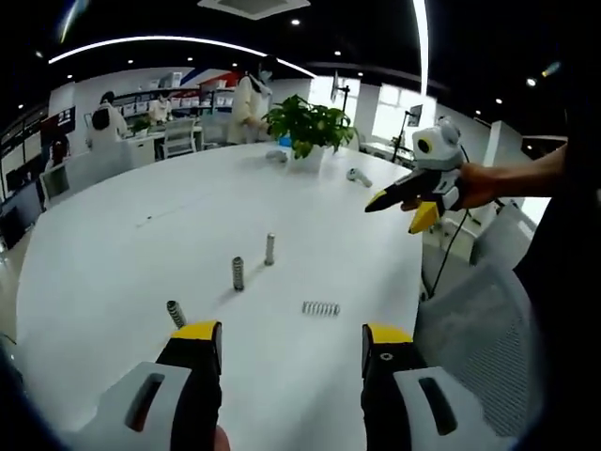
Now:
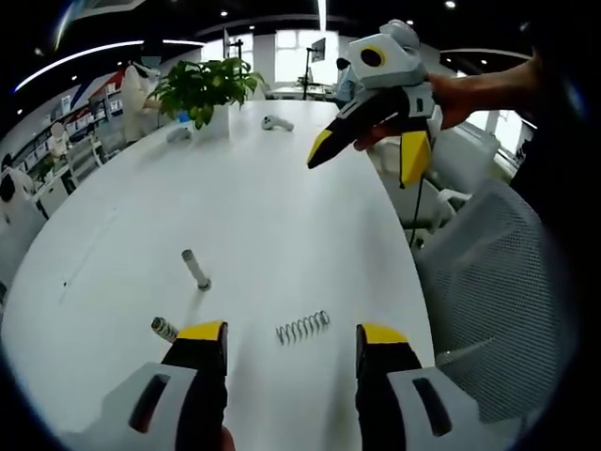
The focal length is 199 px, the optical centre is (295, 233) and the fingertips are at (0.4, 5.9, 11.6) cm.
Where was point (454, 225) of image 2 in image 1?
[454, 286]
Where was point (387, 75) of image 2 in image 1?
[431, 160]
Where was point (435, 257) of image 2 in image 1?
[434, 310]
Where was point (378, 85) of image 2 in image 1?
[425, 167]
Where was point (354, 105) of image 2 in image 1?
[408, 177]
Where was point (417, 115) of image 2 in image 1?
[437, 192]
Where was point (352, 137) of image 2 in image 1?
[399, 199]
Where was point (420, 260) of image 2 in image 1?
[422, 310]
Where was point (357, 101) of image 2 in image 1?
[410, 175]
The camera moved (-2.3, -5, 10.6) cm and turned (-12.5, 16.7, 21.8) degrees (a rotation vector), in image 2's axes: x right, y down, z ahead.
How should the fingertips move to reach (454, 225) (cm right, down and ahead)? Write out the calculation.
In image 1: (454, 286)
Lens distortion: too large to triangulate
Depth ≈ 19.8 cm
Right of the camera ≈ 20.7 cm
Down from the camera ≈ -1.0 cm
From the fingertips = (right, down, depth) - fingertips = (20.7, -1.0, 19.8) - (0.4, 5.9, 11.6) = (20.3, -6.9, 8.2) cm
Between the fingers? no
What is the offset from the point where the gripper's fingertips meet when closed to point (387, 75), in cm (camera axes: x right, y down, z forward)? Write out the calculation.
In image 1: (431, 160)
Lens distortion: noticeable, but triangulation still works here
With the camera's turn undone = (431, 160) rotated by (12.5, -16.7, -21.8) degrees = (328, 83)
Disparity in x = 328 - 387 = -59 px
Pixels from centre = 328 - 295 = 33 px
Depth = (focal length × move right - pixels from centre × move ahead) / disparity = (199 × (-2.3) - 33 × 10.6) / (-59) = (-457.7 - 349.8) / (-59) = -807.5 / (-59) = 13.7 cm
Right of the camera ≈ 9.3 cm
Down from the camera ≈ -16.0 cm
From the fingertips = (right, down, depth) - fingertips = (9.3, -16.0, 13.7) - (0.4, 5.9, 11.6) = (8.9, -21.9, 2.1) cm
Between the fingers? no
